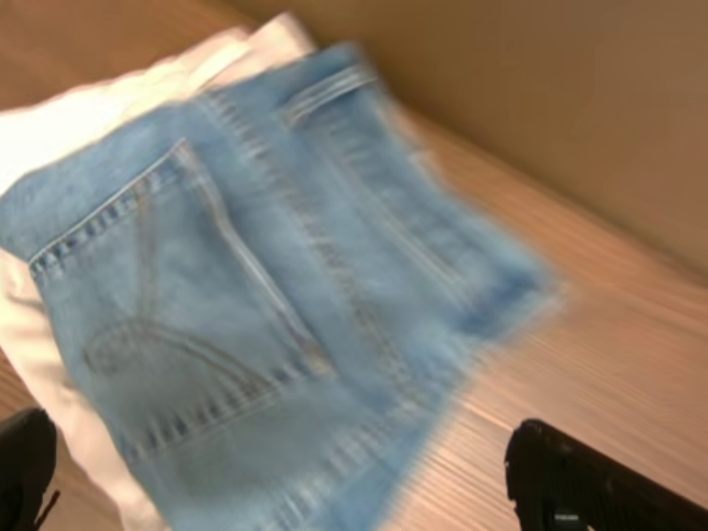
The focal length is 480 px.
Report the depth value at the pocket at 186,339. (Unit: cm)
The camera is 24.5 centimeters from the pocket at 186,339.

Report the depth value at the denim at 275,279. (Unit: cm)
The camera is 25.0 centimeters from the denim at 275,279.

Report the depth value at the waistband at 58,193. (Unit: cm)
The camera is 24.9 centimeters from the waistband at 58,193.

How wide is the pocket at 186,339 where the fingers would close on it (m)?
About 0.108 meters, judging by the image.

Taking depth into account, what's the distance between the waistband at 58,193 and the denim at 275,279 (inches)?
4.8 inches or so.

